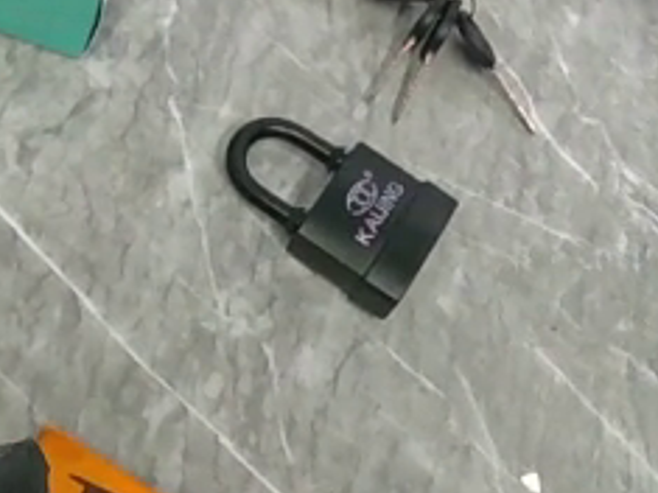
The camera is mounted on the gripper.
What gripper opening do I need for the padlock at (368, 231), in mm?
53 millimeters
When you look at this picture and think about how far things are from the camera, which would you say is nearer, the padlock at (368, 231) or the key at (474, 46)?
The padlock
Tell me the actual length of the padlock at (368, 231). I need it in mm.
87 millimeters
Could you tell me how far apart the padlock at (368, 231) and the key at (474, 46) really are, in mm?
125 millimeters
